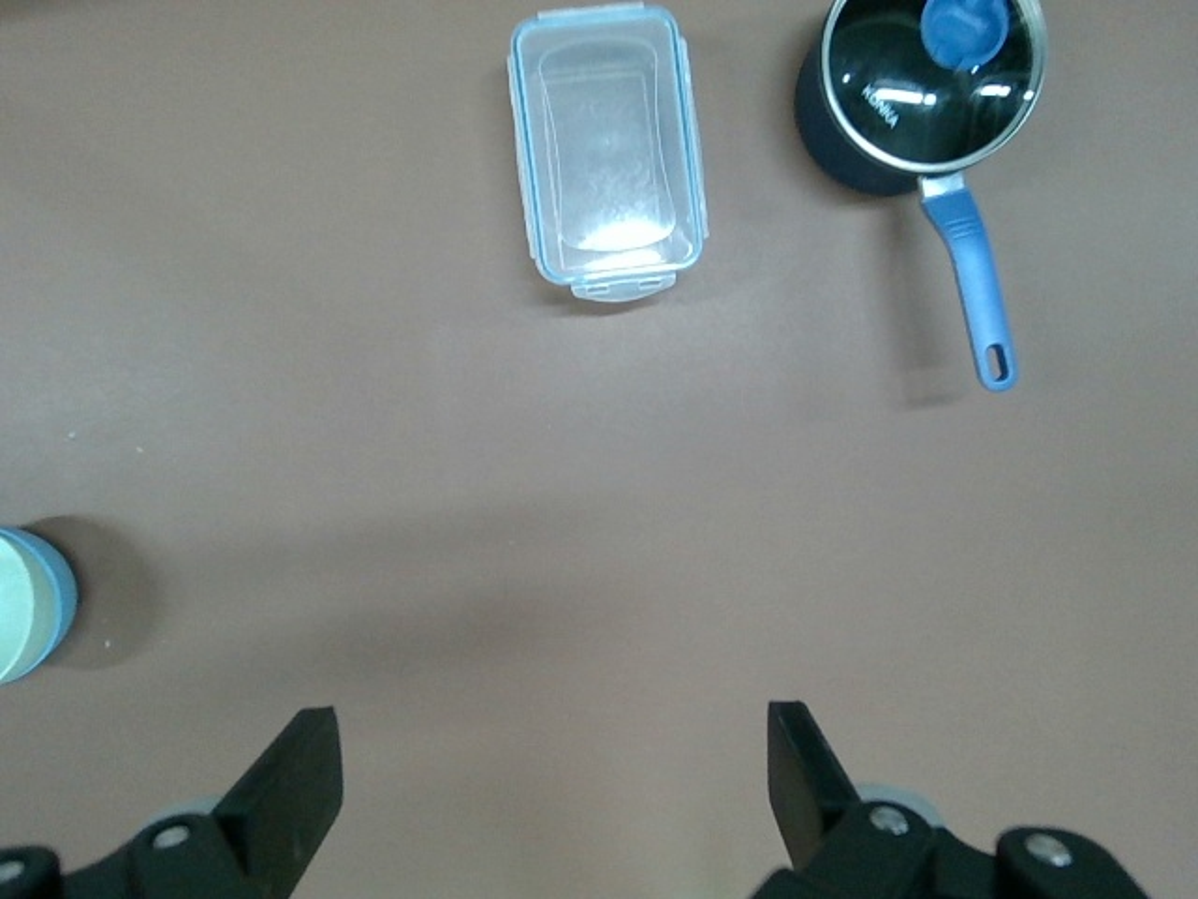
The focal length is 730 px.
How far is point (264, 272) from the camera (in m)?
0.621
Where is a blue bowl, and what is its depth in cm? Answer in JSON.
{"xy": [66, 604], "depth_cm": 60.9}
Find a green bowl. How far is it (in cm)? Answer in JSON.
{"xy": [15, 628], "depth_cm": 57.1}
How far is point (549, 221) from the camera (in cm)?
56.7
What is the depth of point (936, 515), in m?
0.650
